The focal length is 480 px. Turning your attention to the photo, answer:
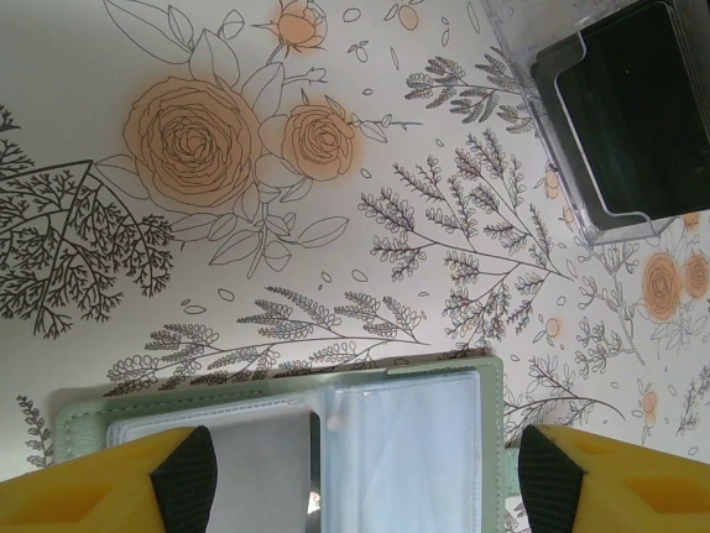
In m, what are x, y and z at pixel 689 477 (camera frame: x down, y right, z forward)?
(0.030, 0.047, 0.067)

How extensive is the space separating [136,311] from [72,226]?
1.10 inches

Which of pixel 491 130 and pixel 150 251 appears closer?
pixel 150 251

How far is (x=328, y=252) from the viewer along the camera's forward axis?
0.546ft

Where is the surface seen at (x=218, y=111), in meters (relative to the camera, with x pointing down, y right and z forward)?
(-0.048, -0.042, 0.148)

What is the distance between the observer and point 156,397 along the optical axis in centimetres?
13.5

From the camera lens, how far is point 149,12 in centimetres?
13.9

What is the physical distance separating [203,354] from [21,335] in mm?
46

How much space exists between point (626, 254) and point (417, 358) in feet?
0.479

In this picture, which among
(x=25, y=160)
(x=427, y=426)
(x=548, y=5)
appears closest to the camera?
(x=25, y=160)

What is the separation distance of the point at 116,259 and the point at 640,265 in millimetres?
257

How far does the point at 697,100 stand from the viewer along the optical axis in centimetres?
18.5

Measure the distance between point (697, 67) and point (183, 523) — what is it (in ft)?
0.738

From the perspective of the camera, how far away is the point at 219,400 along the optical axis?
0.145 meters

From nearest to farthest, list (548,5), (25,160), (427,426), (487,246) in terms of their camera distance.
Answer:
(25,160), (427,426), (487,246), (548,5)

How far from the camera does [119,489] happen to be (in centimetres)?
6.7

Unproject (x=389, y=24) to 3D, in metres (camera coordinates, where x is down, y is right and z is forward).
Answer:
(-0.091, 0.013, 0.181)

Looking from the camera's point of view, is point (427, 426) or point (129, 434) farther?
point (427, 426)

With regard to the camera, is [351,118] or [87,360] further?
[351,118]

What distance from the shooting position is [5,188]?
0.399ft

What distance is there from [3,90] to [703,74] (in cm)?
23.6

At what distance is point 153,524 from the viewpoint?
68 millimetres

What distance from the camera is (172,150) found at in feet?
0.465
